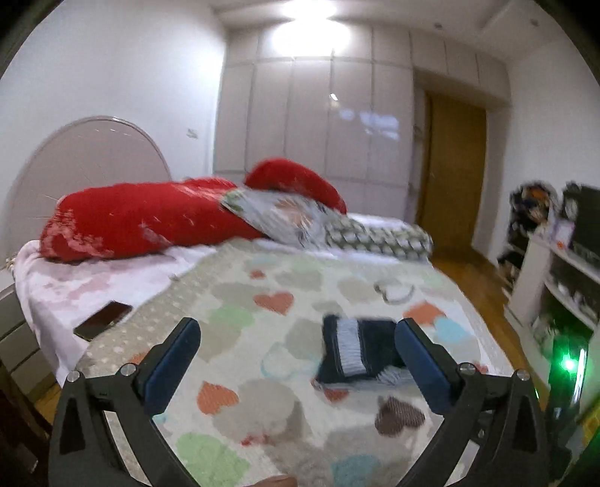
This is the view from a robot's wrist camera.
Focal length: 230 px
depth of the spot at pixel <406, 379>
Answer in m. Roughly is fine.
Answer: ~0.29 m
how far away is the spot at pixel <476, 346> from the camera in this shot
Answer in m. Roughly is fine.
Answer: ~0.35 m
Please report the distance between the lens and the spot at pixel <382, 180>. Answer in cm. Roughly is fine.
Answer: ~208 cm
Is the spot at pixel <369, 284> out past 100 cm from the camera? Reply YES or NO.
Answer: NO
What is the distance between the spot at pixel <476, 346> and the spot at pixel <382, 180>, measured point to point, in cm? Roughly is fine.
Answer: ~201 cm
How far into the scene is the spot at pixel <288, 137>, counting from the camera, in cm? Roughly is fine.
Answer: ~214 cm
